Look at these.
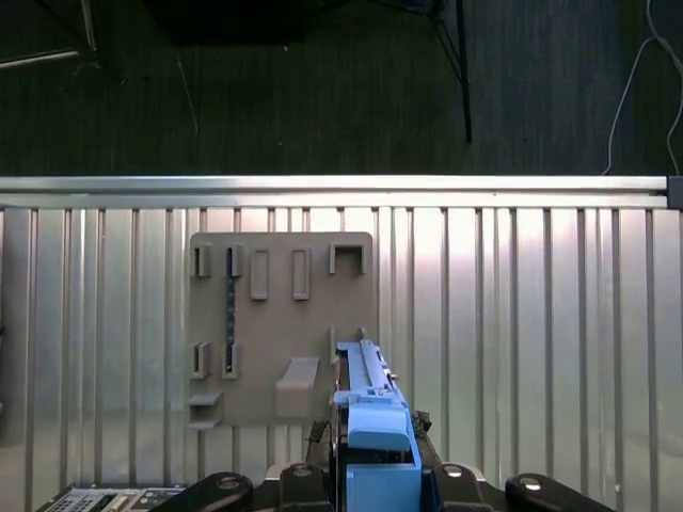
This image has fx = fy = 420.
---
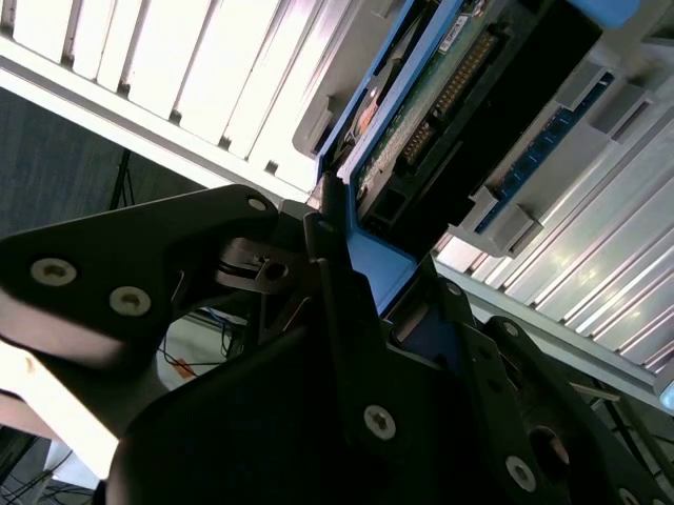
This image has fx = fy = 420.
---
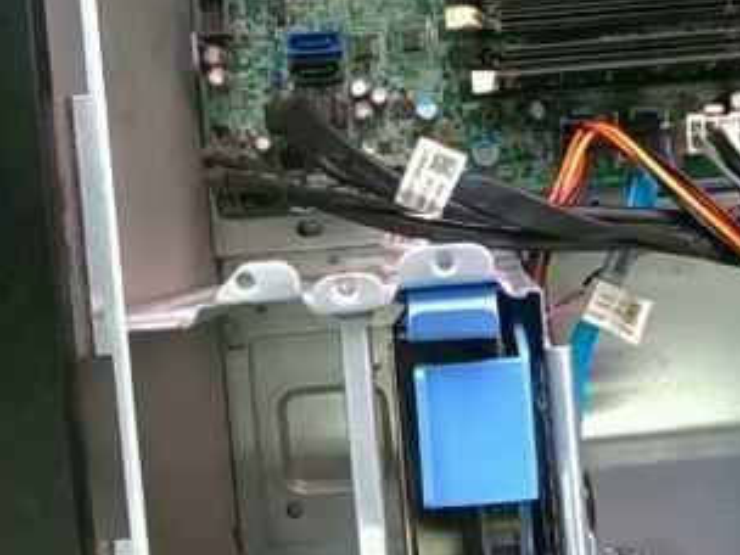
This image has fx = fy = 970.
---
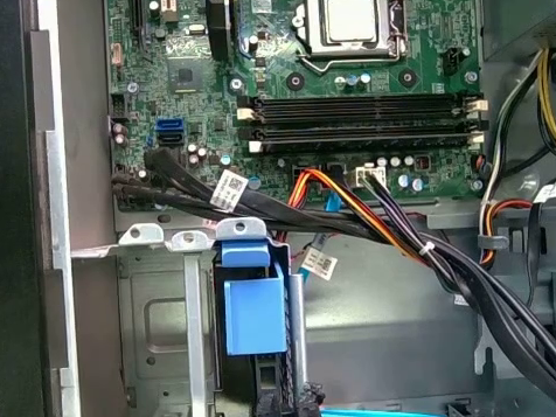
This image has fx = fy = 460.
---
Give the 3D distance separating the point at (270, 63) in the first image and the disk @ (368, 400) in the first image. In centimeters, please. 134.1 cm
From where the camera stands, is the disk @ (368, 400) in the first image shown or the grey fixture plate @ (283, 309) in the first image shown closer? the disk
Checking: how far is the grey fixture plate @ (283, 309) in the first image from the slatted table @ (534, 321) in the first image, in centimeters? 28.5 cm
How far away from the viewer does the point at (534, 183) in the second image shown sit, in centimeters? 32.3 cm
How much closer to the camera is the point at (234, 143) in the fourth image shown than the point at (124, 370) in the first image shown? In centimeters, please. 17.5 cm
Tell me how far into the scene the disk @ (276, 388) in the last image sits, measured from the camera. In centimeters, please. 16.5 cm
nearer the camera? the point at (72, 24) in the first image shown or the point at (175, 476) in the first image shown the point at (175, 476) in the first image shown
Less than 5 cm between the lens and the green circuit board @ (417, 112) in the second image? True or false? false
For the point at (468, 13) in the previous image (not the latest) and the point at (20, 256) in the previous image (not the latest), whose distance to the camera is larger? the point at (468, 13) in the previous image (not the latest)
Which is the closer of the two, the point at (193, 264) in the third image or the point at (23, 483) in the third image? the point at (23, 483) in the third image
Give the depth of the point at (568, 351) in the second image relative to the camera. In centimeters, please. 42.2 cm
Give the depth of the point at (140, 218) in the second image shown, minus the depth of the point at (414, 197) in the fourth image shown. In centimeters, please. -23.1 cm
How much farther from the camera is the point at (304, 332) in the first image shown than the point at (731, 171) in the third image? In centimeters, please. 20.2 cm
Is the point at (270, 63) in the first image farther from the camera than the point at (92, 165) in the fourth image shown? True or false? true
